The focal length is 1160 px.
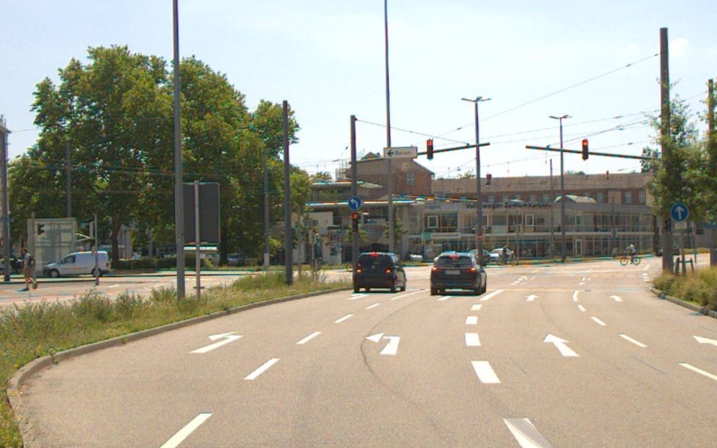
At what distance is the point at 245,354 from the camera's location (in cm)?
1838

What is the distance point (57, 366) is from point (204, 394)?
13.0ft

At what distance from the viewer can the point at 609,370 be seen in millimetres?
15980

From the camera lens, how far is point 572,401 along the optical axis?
1252 centimetres

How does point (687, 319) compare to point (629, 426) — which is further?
point (687, 319)

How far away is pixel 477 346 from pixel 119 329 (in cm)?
722

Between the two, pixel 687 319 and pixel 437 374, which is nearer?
pixel 437 374

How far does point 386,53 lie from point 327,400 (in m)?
48.0

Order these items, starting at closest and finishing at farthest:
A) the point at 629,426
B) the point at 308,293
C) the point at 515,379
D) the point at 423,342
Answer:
the point at 629,426, the point at 515,379, the point at 423,342, the point at 308,293

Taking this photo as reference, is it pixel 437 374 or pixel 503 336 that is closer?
pixel 437 374

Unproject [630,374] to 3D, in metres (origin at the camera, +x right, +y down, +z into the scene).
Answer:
(3.63, 1.92, 15.37)

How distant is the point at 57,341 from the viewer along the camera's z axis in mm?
17521

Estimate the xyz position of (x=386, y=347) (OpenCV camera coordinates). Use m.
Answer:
(0.47, 1.99, 19.55)

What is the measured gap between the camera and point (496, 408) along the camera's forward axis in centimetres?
1190

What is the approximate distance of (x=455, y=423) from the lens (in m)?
10.8

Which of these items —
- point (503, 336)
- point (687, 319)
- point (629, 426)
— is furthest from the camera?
point (687, 319)

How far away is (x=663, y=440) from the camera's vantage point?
9667 mm

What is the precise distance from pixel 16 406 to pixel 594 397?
20.2 ft

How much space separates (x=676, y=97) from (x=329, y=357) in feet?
93.8

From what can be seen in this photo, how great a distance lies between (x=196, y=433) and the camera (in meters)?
10.2

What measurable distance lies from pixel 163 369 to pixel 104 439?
5940 mm

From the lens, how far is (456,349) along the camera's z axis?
19.2 meters

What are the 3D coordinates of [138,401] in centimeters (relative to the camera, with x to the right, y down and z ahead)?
(-235, 181, 1246)
